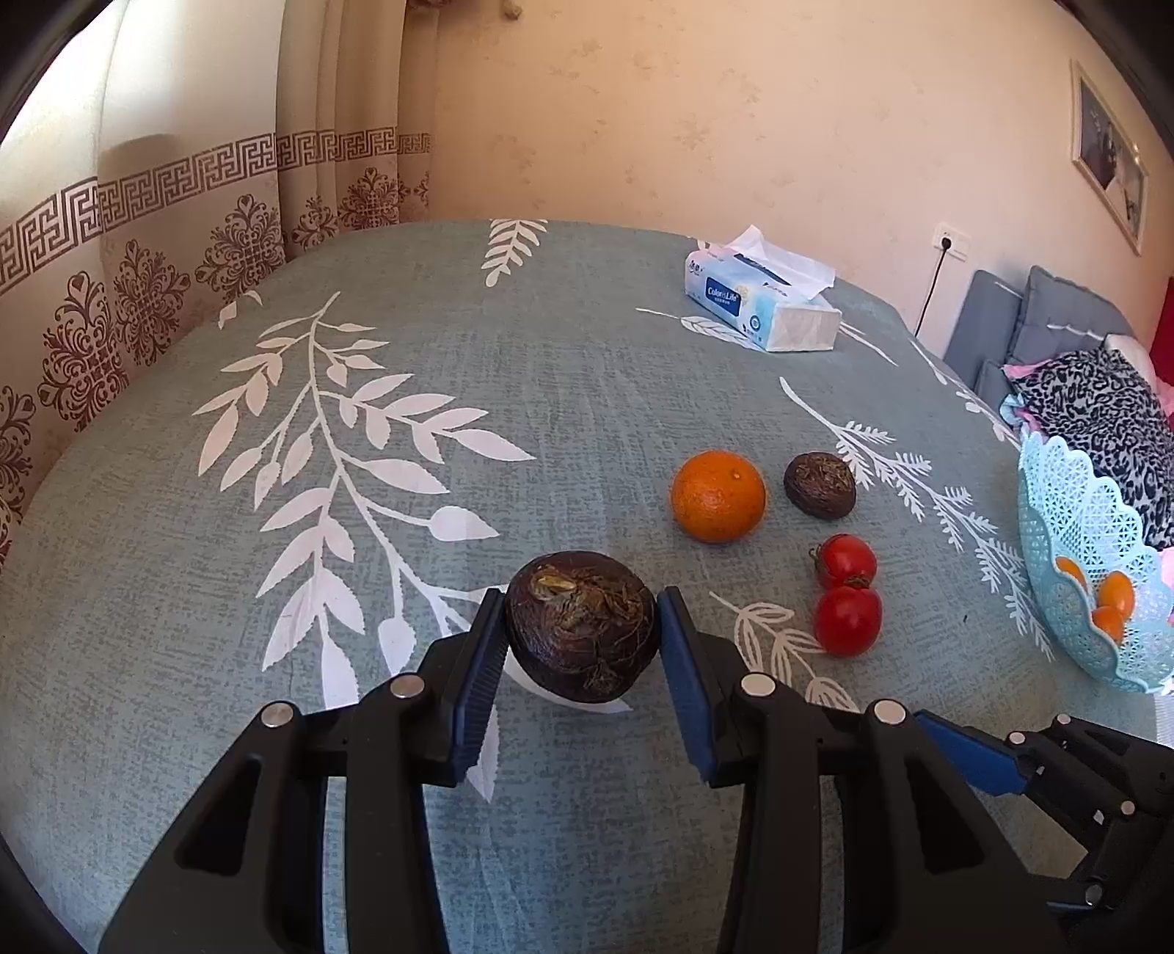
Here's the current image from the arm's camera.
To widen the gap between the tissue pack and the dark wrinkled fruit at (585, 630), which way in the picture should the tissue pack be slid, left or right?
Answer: right
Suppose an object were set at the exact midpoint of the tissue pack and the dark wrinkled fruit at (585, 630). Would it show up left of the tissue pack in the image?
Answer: yes
